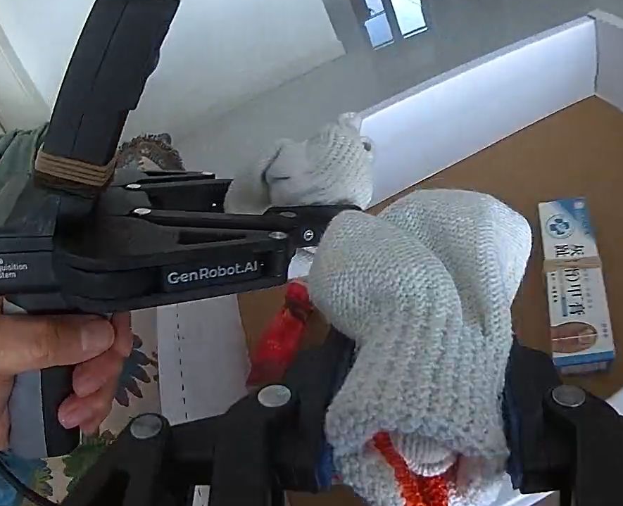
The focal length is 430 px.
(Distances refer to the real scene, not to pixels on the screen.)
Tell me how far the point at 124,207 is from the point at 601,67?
0.463 metres

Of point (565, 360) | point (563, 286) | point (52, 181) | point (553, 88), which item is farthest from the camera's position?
point (553, 88)

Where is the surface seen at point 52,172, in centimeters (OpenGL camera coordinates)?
(-9.3, 2.4, -13.1)

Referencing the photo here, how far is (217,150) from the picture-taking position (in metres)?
1.898

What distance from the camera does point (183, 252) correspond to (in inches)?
5.75

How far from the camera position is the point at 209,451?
80mm

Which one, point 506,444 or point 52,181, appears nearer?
point 506,444

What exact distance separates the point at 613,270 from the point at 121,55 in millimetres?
339

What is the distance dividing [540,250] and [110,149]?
1.024 feet

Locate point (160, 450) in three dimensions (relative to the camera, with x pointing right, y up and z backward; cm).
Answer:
(-3.2, -3.9, -7.6)

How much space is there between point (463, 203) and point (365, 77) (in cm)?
188.9

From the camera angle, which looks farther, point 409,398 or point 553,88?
point 553,88

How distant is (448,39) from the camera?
1.804m

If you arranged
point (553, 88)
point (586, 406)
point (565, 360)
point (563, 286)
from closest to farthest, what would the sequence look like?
point (586, 406) < point (565, 360) < point (563, 286) < point (553, 88)

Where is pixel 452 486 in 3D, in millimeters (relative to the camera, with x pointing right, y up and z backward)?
(30, -57, -90)

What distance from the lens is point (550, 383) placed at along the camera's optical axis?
0.082 meters

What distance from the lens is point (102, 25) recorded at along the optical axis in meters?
0.120

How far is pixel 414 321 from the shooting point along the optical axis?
0.095m

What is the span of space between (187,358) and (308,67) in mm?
2020

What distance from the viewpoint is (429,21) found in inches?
79.03

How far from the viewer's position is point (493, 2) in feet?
6.278

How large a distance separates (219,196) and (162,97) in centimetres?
198.0

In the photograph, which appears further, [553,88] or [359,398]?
[553,88]
